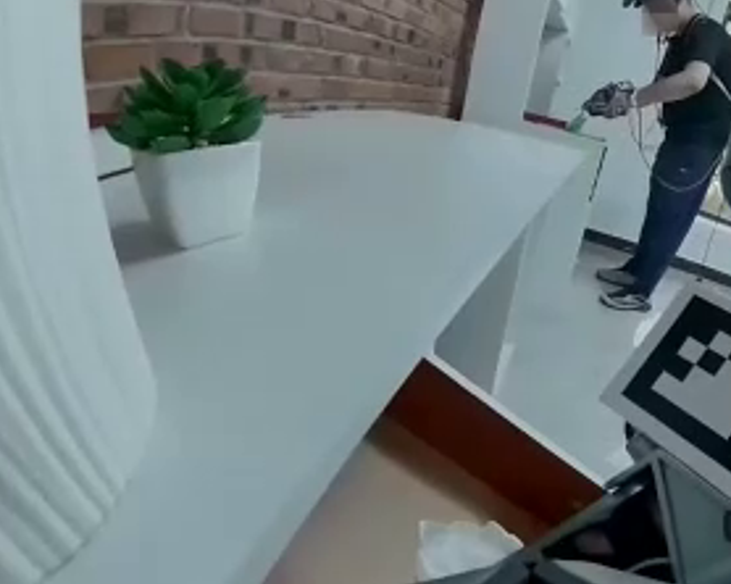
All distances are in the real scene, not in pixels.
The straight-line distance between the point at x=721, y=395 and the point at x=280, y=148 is 0.480 m.
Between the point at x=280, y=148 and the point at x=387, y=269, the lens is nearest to the point at x=387, y=269.
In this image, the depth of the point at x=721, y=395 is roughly 0.093 m.
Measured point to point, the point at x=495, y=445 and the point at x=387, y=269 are 0.259 m apart.
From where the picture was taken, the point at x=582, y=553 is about 0.120 m away.
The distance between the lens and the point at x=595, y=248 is 2.490 m.
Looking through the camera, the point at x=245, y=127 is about 0.199 m away.
